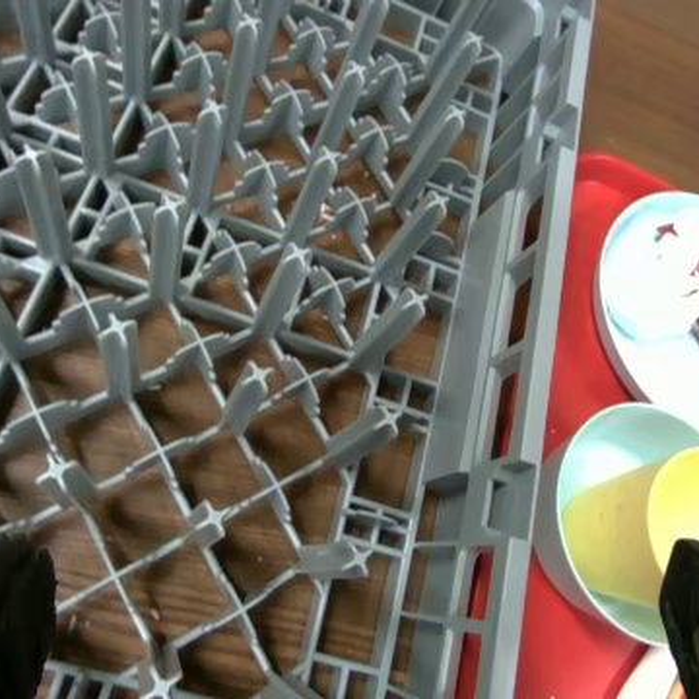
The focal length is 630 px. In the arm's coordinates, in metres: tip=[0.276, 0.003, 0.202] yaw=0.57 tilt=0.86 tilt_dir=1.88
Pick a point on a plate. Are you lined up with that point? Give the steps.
Plate: pixel (665, 369)
Going straight down, the gripper lands at: (220, 581)
Error right in the picture ≈ 0.269 m
Error up in the picture ≈ 0.131 m
Picture right, in the arm's axes = (cos(yaw), sin(yaw)) = (cos(0.57), sin(0.57)) = (0.842, 0.540)
Picture up, in the arm's axes = (-sin(yaw), cos(yaw)) = (-0.540, 0.842)
Move = error right × picture right + error up × picture up = 0.269 × (0.842, 0.540) + 0.131 × (-0.540, 0.842) = (0.156, 0.256) m
Target = tip + move = (0.276, 0.003) + (0.156, 0.256) = (0.432, 0.259) m
Length of the move = √(0.156² + 0.256²) = 0.300 m
Lined up (within 0.02 m)? 0.300 ≥ 0.02, so no
